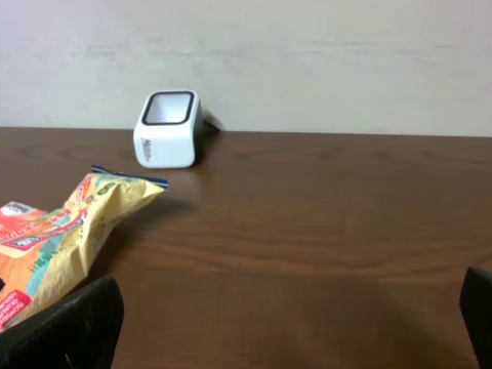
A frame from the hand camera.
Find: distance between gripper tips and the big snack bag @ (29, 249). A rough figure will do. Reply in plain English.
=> Measured at the fingertips, my distance to the big snack bag @ (29, 249) is 28 cm.
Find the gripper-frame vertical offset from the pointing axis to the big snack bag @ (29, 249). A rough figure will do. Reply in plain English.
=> The up/down offset of the big snack bag @ (29, 249) from the tool axis, in gripper coordinates, is 9 cm down.
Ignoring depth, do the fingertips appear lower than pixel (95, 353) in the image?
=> No.
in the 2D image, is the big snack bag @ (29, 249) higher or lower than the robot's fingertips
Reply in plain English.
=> The big snack bag @ (29, 249) is higher in the 2D image.
